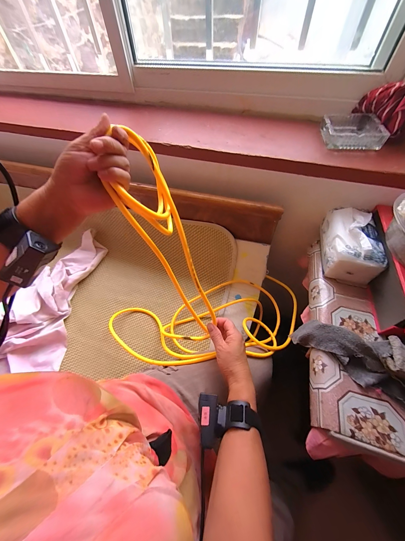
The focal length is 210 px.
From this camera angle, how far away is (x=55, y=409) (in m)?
0.200

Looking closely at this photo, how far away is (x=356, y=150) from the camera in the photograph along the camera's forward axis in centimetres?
46.2

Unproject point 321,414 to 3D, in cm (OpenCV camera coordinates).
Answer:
(18.4, 22.2, 31.9)

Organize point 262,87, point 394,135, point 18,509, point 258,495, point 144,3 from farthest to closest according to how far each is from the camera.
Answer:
point 144,3 > point 262,87 > point 394,135 > point 258,495 > point 18,509

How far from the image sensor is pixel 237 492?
0.244 m

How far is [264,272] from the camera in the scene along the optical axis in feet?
1.957

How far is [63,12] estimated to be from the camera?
4.027 ft

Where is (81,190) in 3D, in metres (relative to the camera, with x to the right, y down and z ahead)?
(-0.149, -0.098, 0.256)

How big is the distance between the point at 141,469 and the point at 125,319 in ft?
1.369

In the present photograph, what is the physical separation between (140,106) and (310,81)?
49.3cm

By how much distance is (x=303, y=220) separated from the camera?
1.851 ft

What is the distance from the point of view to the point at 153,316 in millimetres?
578

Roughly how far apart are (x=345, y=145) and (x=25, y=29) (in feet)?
5.356

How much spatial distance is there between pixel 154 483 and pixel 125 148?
1.178ft

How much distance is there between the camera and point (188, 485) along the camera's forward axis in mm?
284

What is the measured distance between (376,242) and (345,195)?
0.428 feet

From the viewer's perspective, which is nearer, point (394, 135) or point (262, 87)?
point (394, 135)

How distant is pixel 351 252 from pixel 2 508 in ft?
1.750

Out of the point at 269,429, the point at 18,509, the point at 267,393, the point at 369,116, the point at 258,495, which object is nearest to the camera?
the point at 18,509

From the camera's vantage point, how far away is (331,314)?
0.404 metres

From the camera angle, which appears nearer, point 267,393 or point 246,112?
point 246,112

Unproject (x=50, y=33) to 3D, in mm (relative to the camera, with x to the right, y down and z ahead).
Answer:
(-894, -1388, 1217)

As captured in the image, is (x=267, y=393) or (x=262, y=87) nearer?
(x=262, y=87)
